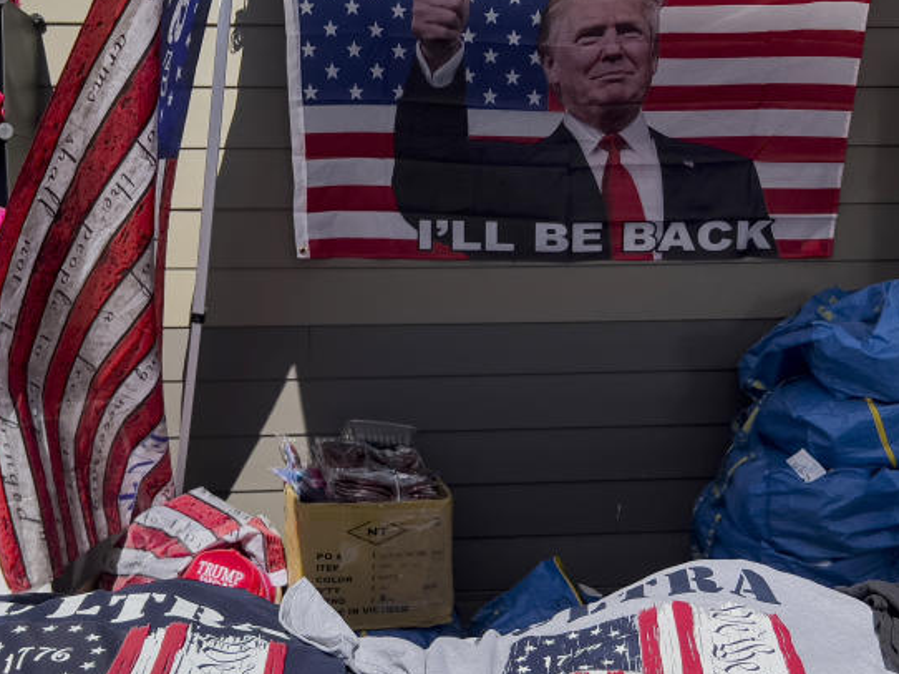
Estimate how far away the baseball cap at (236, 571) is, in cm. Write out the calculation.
Opposite edges: (185, 567), (279, 592)
Real span ≈ 22.8 cm
Span in the image = √((279 - 185)² + (592 - 567)²) = 97 px
Focal length ≈ 1120 px
Depth = focal length · real span / span in the image = 1120 · 22.8 / 97 = 263.3 cm
